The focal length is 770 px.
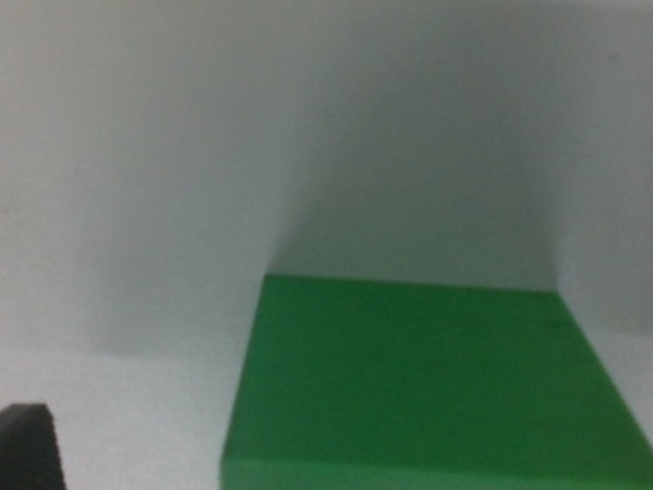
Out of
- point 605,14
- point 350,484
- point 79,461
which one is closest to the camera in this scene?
point 350,484

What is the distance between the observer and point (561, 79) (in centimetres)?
12.0

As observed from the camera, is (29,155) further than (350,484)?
Yes

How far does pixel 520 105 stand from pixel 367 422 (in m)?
0.057

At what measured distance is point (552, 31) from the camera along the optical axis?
117mm

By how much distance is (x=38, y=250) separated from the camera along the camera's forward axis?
130 millimetres

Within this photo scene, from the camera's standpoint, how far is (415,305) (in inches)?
4.87

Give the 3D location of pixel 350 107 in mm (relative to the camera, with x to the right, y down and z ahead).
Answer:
(4, -22, 122)

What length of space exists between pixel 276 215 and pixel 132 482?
60 millimetres

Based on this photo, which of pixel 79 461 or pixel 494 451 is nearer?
pixel 494 451

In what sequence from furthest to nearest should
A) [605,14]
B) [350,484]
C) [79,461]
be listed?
1. [79,461]
2. [605,14]
3. [350,484]

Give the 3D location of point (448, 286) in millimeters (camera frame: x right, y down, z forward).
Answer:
(21, 7, 131)

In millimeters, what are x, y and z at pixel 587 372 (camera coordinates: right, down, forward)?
(36, 18, 107)

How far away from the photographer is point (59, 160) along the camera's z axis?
0.125m

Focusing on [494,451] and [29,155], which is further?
[29,155]

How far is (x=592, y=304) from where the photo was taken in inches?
5.19

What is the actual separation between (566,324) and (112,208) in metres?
0.075

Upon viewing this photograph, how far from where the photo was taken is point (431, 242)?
129 mm

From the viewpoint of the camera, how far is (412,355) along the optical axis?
10.9 centimetres

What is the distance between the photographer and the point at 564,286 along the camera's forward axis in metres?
0.131

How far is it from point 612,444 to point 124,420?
8.7cm

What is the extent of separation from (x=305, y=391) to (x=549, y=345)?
0.128 ft

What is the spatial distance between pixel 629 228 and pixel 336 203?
49 millimetres
